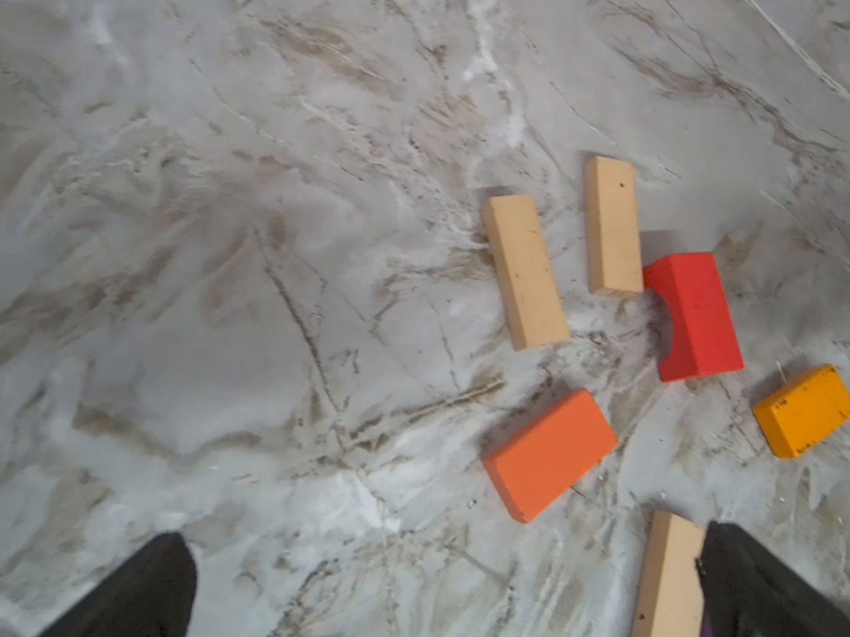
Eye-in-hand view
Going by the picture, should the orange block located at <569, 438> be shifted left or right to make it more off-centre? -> right
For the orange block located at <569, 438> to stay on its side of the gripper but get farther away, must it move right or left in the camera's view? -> right
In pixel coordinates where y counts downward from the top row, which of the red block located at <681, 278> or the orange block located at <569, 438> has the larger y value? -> the orange block
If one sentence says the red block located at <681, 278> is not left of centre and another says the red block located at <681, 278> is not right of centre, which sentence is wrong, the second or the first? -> the second
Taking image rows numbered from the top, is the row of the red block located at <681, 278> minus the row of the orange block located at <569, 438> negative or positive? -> negative
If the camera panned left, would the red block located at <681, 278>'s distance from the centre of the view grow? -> yes
